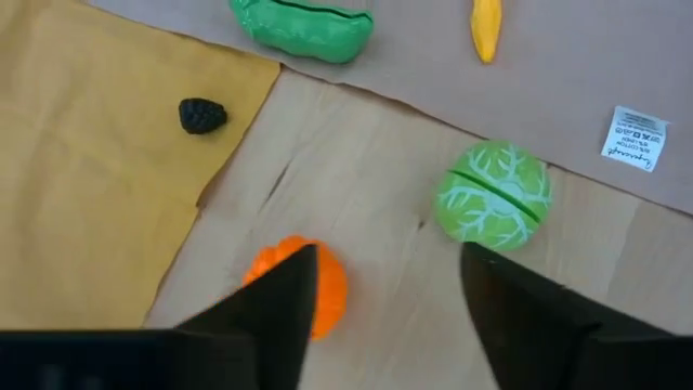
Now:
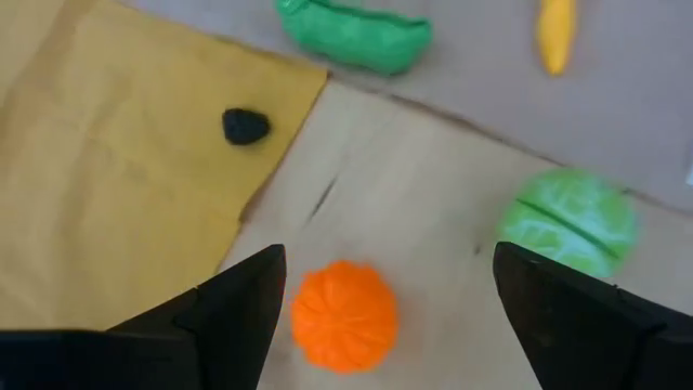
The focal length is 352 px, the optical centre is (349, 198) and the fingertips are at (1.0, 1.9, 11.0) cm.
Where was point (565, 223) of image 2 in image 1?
[489, 187]
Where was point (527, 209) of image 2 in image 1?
[457, 177]
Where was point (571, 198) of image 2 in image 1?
[494, 165]
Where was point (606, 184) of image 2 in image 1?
[525, 152]
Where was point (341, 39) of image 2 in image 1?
[291, 32]
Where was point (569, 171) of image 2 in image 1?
[493, 143]
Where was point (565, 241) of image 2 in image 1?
[489, 203]
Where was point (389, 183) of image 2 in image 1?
[339, 165]
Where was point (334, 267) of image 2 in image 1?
[285, 242]
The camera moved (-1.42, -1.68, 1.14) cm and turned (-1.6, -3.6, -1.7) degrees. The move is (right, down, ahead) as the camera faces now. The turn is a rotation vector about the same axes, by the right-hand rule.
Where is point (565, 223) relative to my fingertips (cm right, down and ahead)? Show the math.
Match in image 1: (489, 187)
Lens distortion: small
With the camera's turn undone = (489, 187) rotated by (1.6, 3.6, 1.7) degrees = (516, 181)
Shift in x = 516 - 565 = -49 px
Pixels from centre = 516 - 349 = 167 px
Depth = (focal length * move right - pixels from centre * move ahead) / shift = (352 * (-1.42) - 167 * 1.14) / (-49) = (-499.84 - 190.38) / (-49) = -690.22 / (-49) = 14.1 cm
Right of the camera = (x - centre x) * depth / focal length = (565 - 349) * 14.1 / 352 = 8.7 cm
Down from the camera = (y - centre y) * depth / focal length = (223 - 198) * 14.1 / 352 = 1.0 cm
Offset = (right, down, depth) - fingertips = (8.7, 1.0, 14.1) - (1.0, 1.9, 11.0) = (7.7, -0.9, 3.1) cm
Between the fingers? no
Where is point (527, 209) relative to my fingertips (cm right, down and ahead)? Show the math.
Match in image 1: (457, 177)
Lens distortion: small
With the camera's turn undone = (457, 177) rotated by (1.6, 3.6, 1.7) degrees = (483, 170)
Shift in x = 483 - 527 = -44 px
Pixels from centre = 483 - 349 = 134 px
Depth = (focal length * move right - pixels from centre * move ahead) / shift = (352 * (-1.42) - 134 * 1.14) / (-44) = (-499.84 - 152.76) / (-44) = -652.6 / (-44) = 14.8 cm
Right of the camera = (x - centre x) * depth / focal length = (527 - 349) * 14.8 / 352 = 7.5 cm
Down from the camera = (y - centre y) * depth / focal length = (209 - 198) * 14.8 / 352 = 0.5 cm
Offset = (right, down, depth) - fingertips = (7.5, 0.5, 14.8) - (1.0, 1.9, 11.0) = (6.5, -1.4, 3.8) cm
Between the fingers? no
